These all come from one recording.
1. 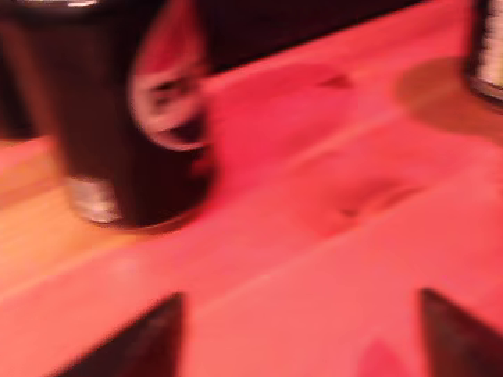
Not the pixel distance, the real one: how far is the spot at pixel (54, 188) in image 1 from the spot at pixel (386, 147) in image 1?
15.0 cm
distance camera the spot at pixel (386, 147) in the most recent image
28.4 cm
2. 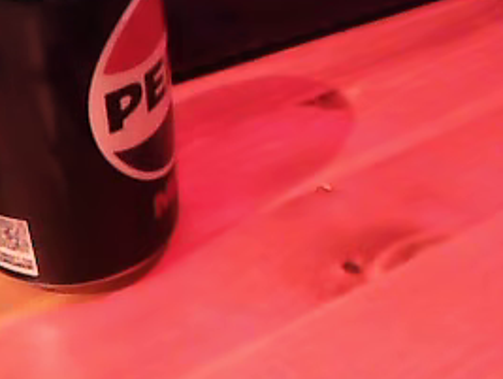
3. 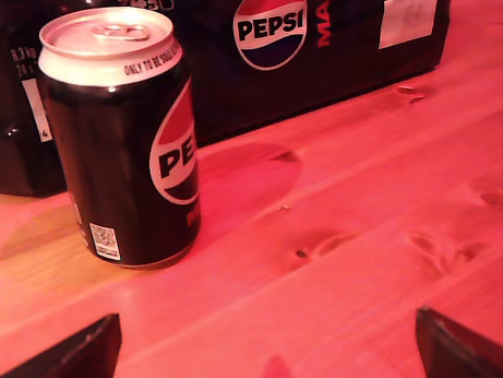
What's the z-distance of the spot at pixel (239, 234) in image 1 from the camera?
25.4 cm
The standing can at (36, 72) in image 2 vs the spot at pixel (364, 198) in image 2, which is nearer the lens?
the standing can at (36, 72) in image 2
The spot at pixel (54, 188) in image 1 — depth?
28.3 cm
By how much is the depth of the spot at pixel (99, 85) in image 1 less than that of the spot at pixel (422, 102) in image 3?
20.2 cm
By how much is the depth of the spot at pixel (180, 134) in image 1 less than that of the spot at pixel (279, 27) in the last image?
11.0 cm
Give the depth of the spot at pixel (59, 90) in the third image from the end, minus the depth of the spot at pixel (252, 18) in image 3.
-11.7 cm
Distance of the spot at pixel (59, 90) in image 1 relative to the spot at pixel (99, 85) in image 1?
1.5 cm
